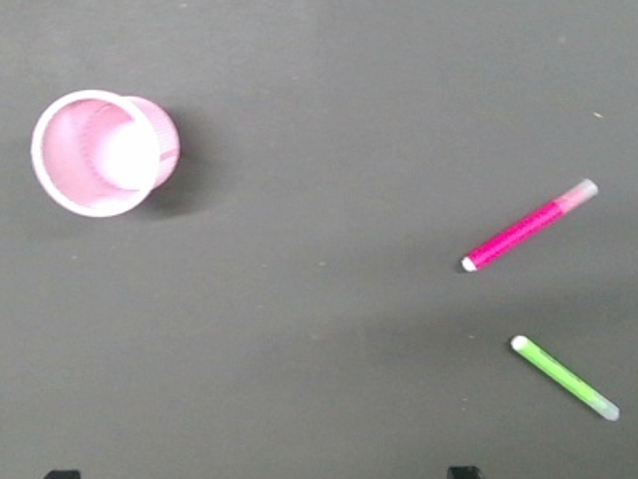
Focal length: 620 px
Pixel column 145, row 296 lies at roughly 573 mm from the camera.
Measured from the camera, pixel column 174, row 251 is 565 mm away.
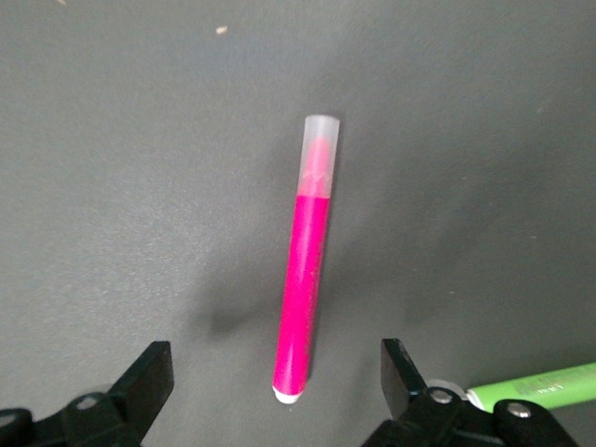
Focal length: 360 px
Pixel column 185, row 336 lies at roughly 176 mm from the camera.
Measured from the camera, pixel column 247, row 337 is 178 mm away.
